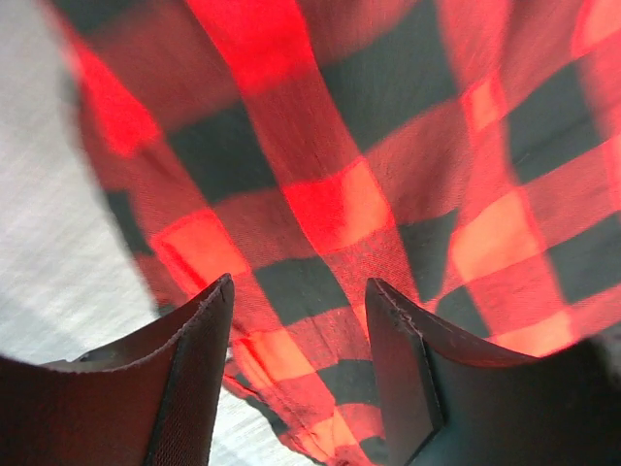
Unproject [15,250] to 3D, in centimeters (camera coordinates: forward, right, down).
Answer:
(18.7, -14.7, 0.8)

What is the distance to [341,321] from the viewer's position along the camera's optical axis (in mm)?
208

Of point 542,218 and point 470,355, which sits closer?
point 470,355

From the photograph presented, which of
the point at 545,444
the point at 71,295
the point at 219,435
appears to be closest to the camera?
the point at 545,444

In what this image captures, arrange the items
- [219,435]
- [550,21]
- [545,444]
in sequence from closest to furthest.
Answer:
[545,444], [550,21], [219,435]

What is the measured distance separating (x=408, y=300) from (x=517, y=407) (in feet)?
0.21

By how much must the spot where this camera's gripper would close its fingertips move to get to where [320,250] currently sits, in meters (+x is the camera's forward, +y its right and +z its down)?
(0.034, 0.008, -0.011)

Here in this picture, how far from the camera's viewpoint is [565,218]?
0.602 feet

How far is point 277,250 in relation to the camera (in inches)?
7.33

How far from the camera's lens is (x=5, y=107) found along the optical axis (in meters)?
0.15

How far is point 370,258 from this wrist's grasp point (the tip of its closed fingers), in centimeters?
4.3

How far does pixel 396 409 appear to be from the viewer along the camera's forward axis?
0.10 metres

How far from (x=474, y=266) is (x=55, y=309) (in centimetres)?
22.4

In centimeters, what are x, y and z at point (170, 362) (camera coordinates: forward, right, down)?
(7.6, -2.8, 2.5)

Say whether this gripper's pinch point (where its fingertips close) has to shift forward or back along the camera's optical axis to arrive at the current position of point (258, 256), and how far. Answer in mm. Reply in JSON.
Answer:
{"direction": "forward", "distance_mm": 39}

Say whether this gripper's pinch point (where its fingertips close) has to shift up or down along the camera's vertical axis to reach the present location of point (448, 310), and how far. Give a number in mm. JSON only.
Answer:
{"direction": "down", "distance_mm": 23}

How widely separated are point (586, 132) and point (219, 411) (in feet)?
0.83

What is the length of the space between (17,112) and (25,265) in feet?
0.26

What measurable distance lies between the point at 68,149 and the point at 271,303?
118mm

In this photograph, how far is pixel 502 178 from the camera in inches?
6.81

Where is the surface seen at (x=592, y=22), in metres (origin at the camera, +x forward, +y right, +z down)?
(0.144, 0.107, -0.081)

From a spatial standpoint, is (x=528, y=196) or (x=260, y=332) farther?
(x=260, y=332)

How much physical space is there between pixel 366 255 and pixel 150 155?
0.11 metres

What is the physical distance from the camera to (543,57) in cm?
14.8

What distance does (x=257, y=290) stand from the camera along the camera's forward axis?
0.653ft

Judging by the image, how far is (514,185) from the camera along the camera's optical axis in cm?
17.5

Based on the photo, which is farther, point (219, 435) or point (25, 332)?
point (219, 435)
